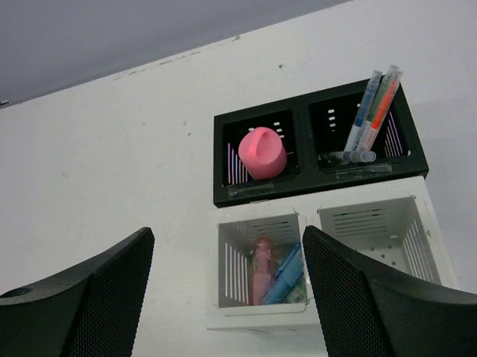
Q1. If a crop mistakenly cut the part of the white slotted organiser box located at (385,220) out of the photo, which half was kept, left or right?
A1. left

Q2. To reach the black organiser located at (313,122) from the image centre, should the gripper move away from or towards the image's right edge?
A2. towards

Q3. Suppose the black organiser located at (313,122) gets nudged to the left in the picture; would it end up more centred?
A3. yes

